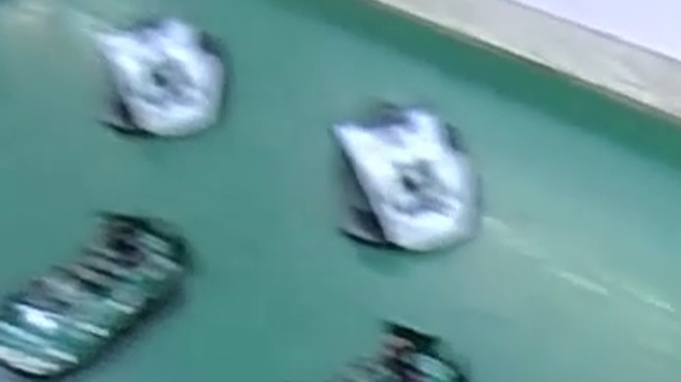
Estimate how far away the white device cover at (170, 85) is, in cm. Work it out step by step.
Edge pixels: (101, 61), (226, 61)
Real span ≈ 7.4 cm
Apparent span = 226 − 101 = 125 px
Focal length ≈ 1140 px
Depth = focal length × real span ÷ apparent span = 1140 × 7.4 ÷ 125 = 67.5 cm
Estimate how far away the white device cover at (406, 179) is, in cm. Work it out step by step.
Edge pixels: (407, 106), (408, 253)
Real span ≈ 7.7 cm
Apparent span = √((408 − 407)² + (253 − 106)²) = 147 px
Depth = focal length × real span ÷ apparent span = 1140 × 7.7 ÷ 147 = 59.7 cm
